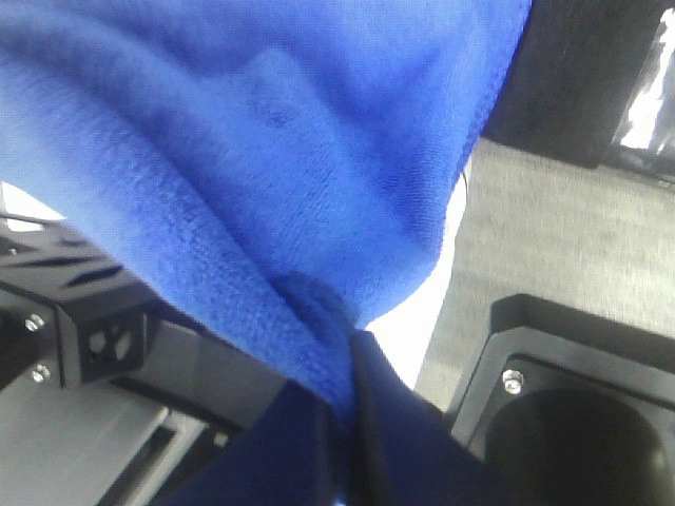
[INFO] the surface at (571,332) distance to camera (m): 0.220
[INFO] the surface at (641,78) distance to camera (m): 0.189
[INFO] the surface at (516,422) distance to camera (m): 0.212
